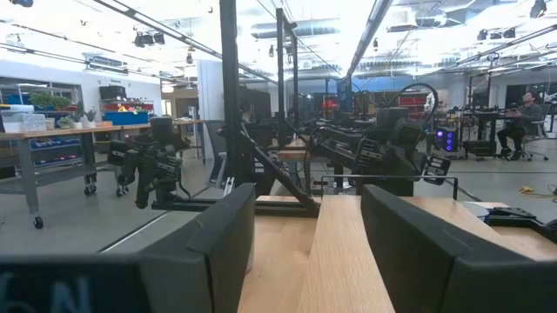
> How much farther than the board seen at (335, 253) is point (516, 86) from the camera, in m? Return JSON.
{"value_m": 4.7}
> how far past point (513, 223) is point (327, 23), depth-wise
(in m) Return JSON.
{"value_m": 4.0}
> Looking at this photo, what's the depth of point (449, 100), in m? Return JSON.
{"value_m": 5.1}
